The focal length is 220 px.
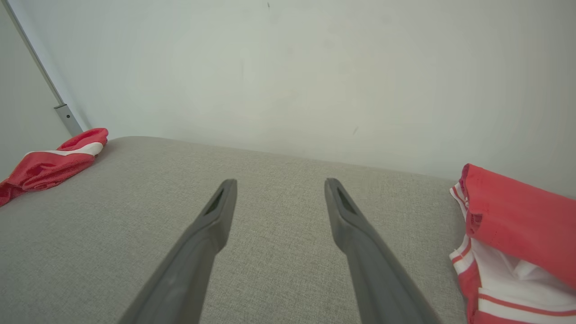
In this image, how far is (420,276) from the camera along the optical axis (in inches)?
7.27

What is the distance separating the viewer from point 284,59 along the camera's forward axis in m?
0.440

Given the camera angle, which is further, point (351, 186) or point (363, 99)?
point (363, 99)

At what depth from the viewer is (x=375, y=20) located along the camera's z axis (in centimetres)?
35.4

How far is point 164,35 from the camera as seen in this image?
512 mm

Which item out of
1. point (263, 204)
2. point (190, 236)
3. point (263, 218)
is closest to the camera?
point (190, 236)

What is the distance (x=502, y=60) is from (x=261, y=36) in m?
0.407

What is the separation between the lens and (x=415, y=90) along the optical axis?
1.260ft

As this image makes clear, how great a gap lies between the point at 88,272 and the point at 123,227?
0.177 feet

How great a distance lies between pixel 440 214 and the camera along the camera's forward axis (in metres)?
0.247

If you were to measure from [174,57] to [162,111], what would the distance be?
18.6cm

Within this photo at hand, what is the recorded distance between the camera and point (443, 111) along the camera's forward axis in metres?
0.386

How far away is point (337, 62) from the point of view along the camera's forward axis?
0.407 metres

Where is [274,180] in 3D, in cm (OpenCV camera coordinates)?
(-1.8, 2.8, 31.9)

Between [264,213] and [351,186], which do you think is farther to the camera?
[351,186]

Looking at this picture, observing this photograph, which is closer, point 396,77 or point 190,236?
point 190,236

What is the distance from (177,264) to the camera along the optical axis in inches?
2.44

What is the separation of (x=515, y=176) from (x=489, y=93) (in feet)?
0.574

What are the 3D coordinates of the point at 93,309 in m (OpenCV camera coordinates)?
(-0.166, 0.128, 0.179)

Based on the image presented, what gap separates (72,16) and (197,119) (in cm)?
46.7

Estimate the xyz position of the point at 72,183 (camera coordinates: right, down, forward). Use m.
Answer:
(-0.352, 0.038, 0.348)

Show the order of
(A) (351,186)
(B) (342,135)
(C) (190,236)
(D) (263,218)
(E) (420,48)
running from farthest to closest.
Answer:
(B) (342,135) > (E) (420,48) > (A) (351,186) > (D) (263,218) > (C) (190,236)

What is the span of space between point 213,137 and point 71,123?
62.8 centimetres
